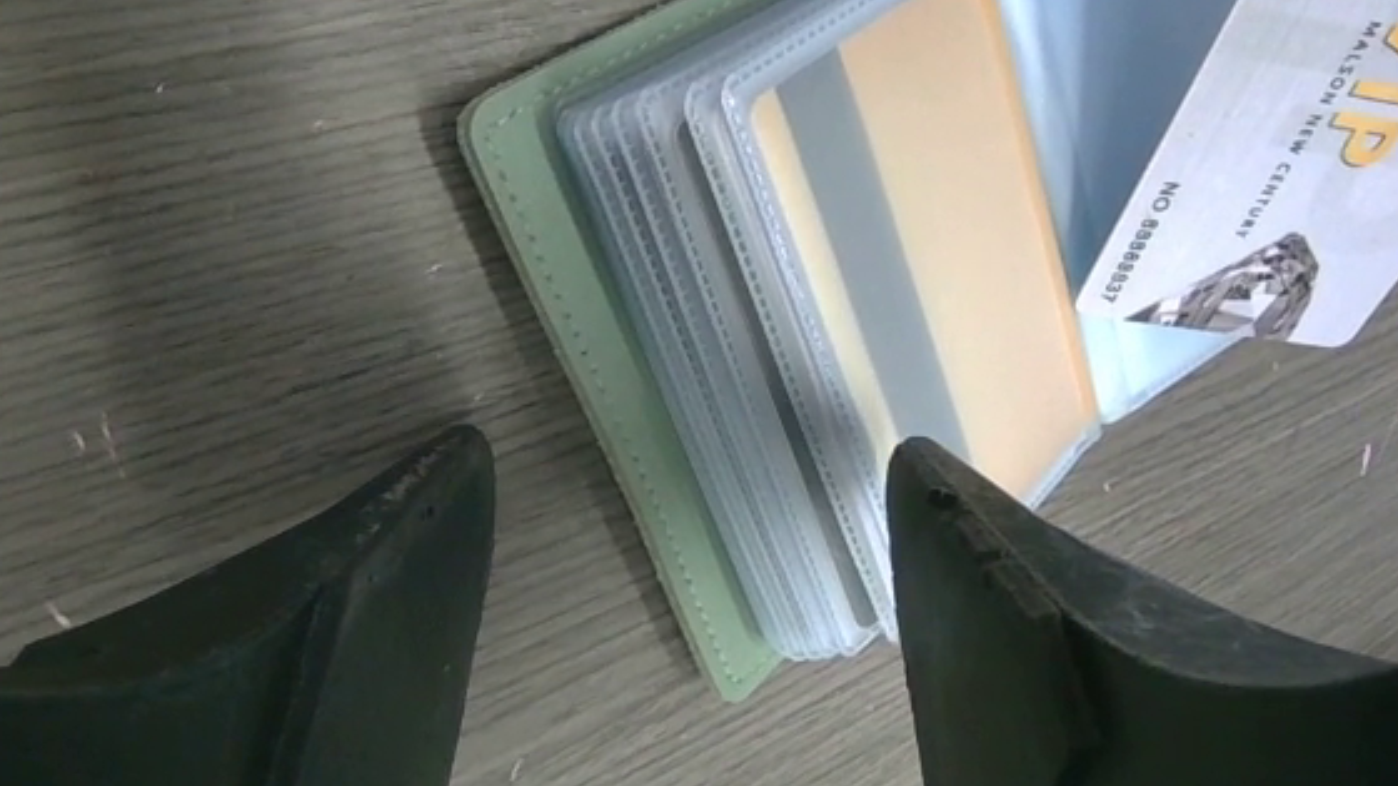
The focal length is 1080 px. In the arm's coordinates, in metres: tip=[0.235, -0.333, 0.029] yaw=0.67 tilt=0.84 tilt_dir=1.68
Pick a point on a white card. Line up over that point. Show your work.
White card: at (1351, 111)
Going straight down, the gripper lands at: (669, 450)
Offset right in the image ≈ 0.097 m
Offset up in the image ≈ 0.048 m
Image right, in the arm's axes = (cos(yaw), sin(yaw)) = (cos(0.67), sin(0.67)) = (0.784, 0.621)
Image up, in the arm's axes = (-sin(yaw), cos(yaw)) = (-0.621, 0.784)
Move = offset right × image right + offset up × image up = 0.097 × (0.784, 0.621) + 0.048 × (-0.621, 0.784) = (0.046, 0.098) m
Goal = tip + move = (0.235, -0.333) + (0.046, 0.098) = (0.281, -0.235) m
Length of the move = √(0.046² + 0.098²) = 0.108 m
Lined up before moving (within 0.02 m)? 0.108 ≥ 0.02, so no
